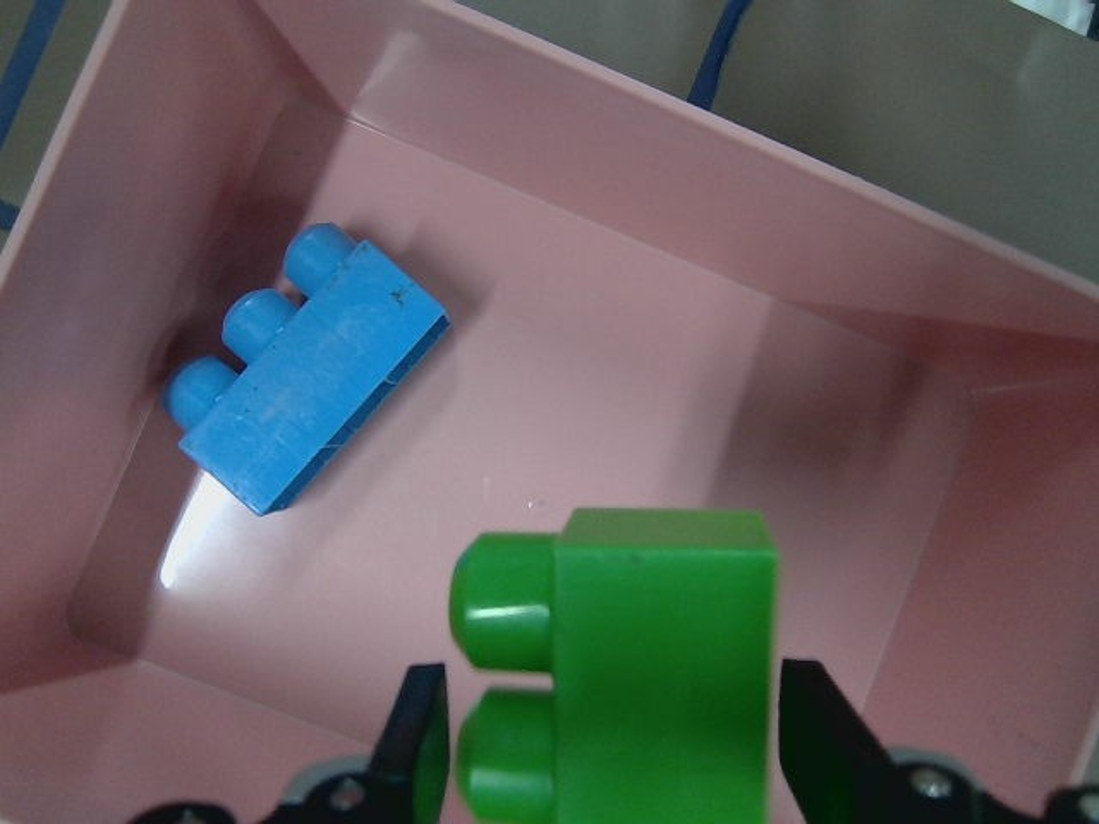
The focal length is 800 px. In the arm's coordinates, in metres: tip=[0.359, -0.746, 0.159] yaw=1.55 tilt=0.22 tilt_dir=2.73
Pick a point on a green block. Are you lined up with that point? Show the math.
Green block: pixel (643, 608)
Going straight down, the gripper lands at: (611, 699)
Offset right in the image ≈ 0.004 m
Offset up in the image ≈ 0.020 m
Image right, in the arm's axes = (cos(yaw), sin(yaw)) = (cos(1.55), sin(1.55)) = (0.021, 1.000)
Image up, in the arm's axes = (-sin(yaw), cos(yaw)) = (-1.000, 0.021)
Move = offset right · image right + offset up · image up = 0.004 · (0.021, 1.000) + 0.020 · (-1.000, 0.021) = (-0.020, 0.004) m
Target = tip + move = (0.359, -0.746) + (-0.020, 0.004) = (0.339, -0.742) m
Length of the move = √((-0.020)² + 0.004²) = 0.02040 m
Lined up (within 0.02 m)? 0.02040 ≥ 0.02, so no
